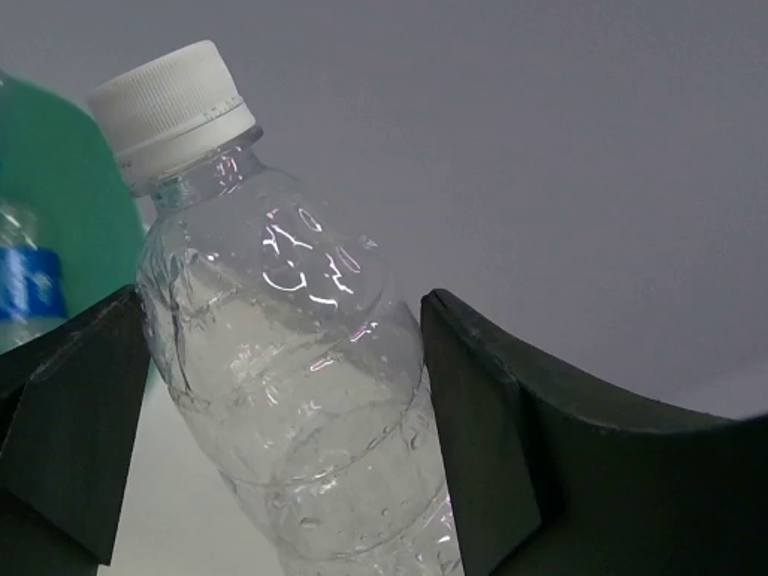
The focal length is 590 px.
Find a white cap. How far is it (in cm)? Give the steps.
Location: (175, 108)
Endpoints: (111, 145), (232, 80)
Size in the image = √((232 - 111)² + (145 - 80)²) = 137 px
Physical size ≈ 3.9 cm
Distance from the camera = focal length × physical size / size in the image = 590 × 3.9 / 137 = 16.8 cm
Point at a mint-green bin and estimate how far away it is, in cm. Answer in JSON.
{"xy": [59, 165], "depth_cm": 32.6}
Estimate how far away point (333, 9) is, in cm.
49.8
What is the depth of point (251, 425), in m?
0.170
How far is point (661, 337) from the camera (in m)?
0.743
